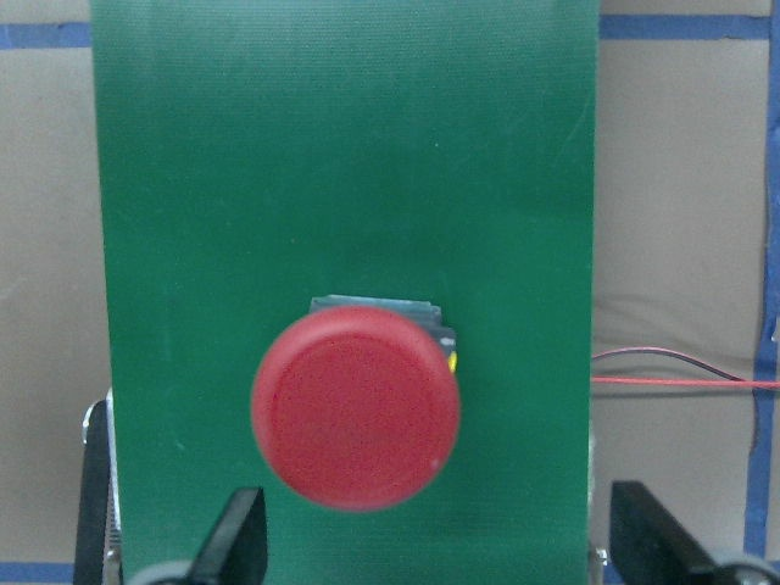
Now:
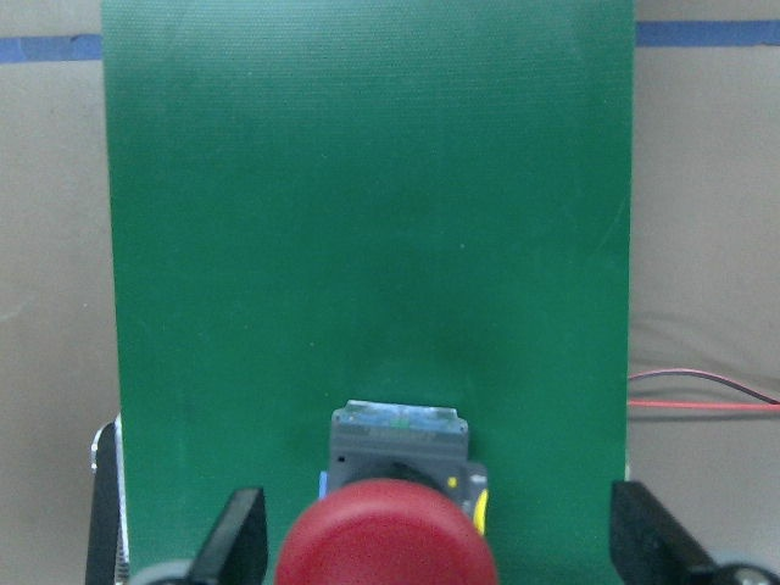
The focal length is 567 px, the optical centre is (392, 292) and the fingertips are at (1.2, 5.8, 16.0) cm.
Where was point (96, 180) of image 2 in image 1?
[85, 166]
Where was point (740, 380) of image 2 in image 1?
[703, 359]
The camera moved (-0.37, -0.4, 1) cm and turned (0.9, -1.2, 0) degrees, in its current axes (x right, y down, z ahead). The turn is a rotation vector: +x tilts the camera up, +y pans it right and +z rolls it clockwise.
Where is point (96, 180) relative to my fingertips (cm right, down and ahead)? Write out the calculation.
Same point in image 1: (85, 166)
Lens distortion: small
Corrected for the turn = (85, 166) rotated by (-0.9, 1.2, 0) degrees = (101, 177)
Disparity in x = 101 - 96 = 5 px, too small to triangulate
Depth by eye ≈ 23.8 cm
Right of the camera = (x - centre x) · depth / focal length = (96 - 392) · 23.8 / 567 = -12.4 cm
Down from the camera = (y - centre y) · depth / focal length = (180 - 292) · 23.8 / 567 = -4.7 cm
Offset = (right, down, depth) - fingertips = (-12.4, -4.7, 23.8) - (1.2, 5.8, 16.0) = (-13.6, -10.5, 7.8) cm
Is that point where the fingertips would close? no
